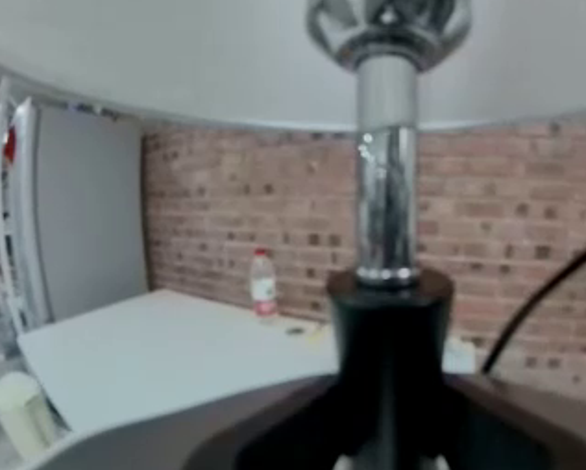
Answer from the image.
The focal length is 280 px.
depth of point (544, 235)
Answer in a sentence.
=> In camera coordinates, point (544, 235) has a depth of 535 mm.
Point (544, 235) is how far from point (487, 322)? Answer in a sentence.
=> The distance separating point (487, 322) and point (544, 235) is roughly 303 mm.
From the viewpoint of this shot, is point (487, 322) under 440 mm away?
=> no
